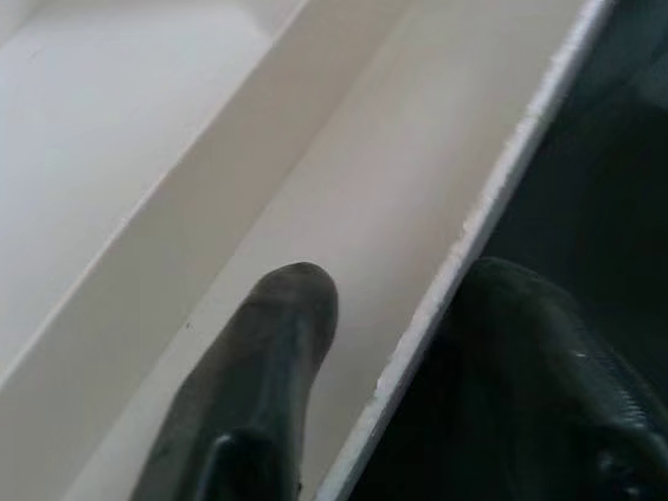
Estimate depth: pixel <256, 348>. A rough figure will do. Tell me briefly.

7 centimeters, roughly.

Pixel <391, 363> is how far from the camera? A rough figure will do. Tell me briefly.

About 8 centimeters from the camera.

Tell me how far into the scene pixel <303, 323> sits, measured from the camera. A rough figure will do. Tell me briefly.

7 centimeters from the camera.

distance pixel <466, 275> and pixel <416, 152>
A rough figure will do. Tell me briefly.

Looks like 7 centimeters.

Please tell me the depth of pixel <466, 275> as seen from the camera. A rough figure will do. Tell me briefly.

Close to 8 centimeters.

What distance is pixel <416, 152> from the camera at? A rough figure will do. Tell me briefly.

Close to 14 centimeters.

